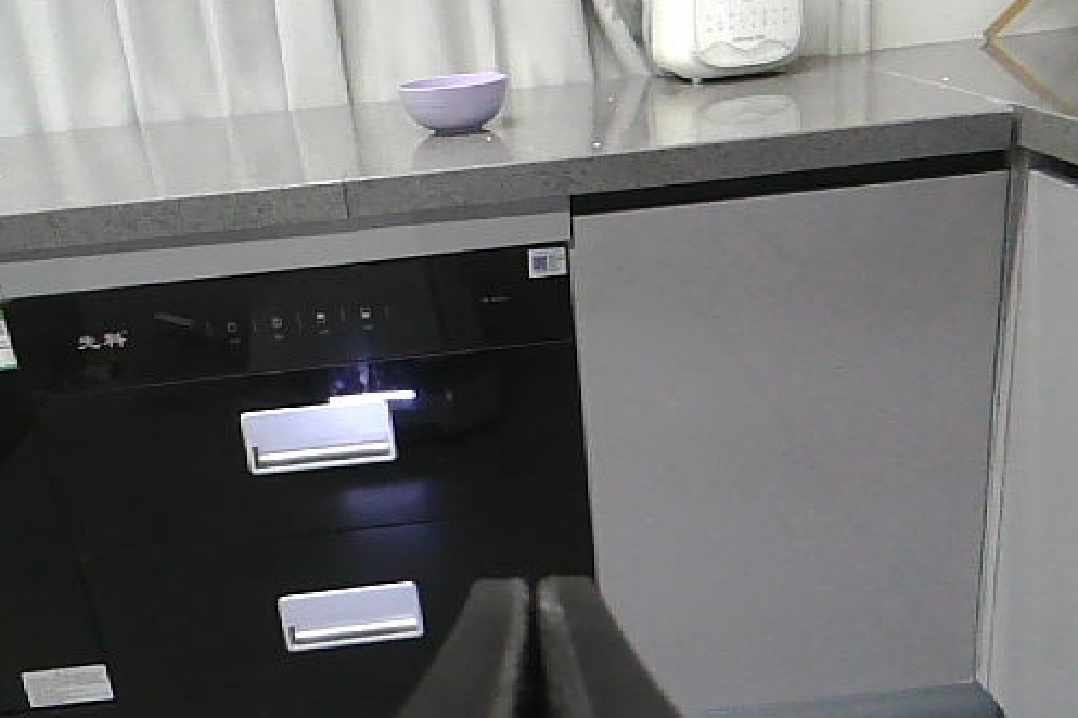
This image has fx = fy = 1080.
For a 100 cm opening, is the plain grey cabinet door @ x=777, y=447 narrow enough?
Yes.
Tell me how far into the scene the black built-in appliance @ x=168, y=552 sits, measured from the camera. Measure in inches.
About 49.1 in from the camera.
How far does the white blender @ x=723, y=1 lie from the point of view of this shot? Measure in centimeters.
Roughly 144.2 cm.
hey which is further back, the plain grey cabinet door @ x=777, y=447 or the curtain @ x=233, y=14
The more distant is the curtain.
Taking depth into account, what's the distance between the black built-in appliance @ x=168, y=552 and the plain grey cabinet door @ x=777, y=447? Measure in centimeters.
Close to 70.8 cm.
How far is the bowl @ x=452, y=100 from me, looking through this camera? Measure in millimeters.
It's roughly 1252 mm from the lens.
